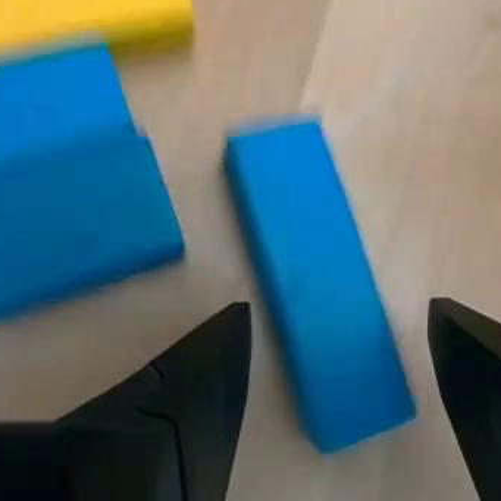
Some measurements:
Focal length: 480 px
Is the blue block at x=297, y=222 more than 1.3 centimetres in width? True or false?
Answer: True
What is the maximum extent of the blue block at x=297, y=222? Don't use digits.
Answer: Seven centimetres
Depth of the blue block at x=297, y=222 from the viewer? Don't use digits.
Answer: Eleven centimetres
